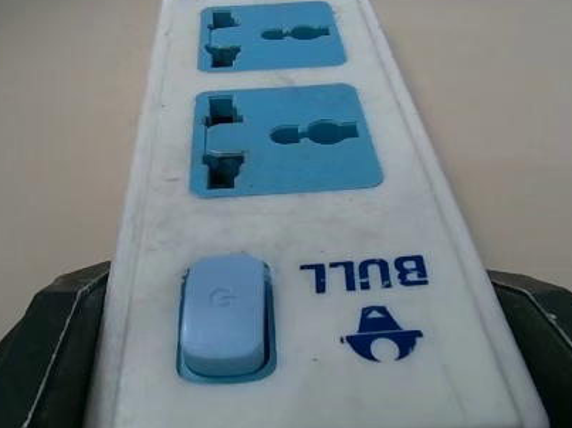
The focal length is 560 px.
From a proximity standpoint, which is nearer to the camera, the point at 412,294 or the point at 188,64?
the point at 412,294

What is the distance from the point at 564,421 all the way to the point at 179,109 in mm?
79

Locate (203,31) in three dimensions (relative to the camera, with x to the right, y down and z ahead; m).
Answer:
(-0.019, -0.042, 0.130)

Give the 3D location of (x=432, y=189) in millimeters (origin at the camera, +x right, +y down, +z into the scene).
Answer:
(22, -4, 88)

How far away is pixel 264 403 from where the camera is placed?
6.4cm

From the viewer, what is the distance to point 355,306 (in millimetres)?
72

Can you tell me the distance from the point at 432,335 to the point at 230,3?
10.3 cm

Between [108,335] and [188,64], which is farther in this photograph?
[188,64]

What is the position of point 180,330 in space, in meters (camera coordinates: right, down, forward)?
(-0.013, 0.014, 0.068)

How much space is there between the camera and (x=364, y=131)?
10.0cm

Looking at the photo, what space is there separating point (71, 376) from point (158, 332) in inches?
0.46

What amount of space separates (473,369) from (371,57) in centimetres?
7.4

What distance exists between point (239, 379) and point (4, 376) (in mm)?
26

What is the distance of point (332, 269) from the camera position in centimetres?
7.6

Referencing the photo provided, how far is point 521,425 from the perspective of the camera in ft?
0.207

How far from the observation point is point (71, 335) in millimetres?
65

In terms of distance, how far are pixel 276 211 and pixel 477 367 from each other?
0.035 meters

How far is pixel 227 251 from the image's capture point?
7.8 centimetres

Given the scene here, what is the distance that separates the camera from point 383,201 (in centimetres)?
8.5

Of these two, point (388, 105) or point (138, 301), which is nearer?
point (138, 301)

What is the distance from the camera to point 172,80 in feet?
0.374
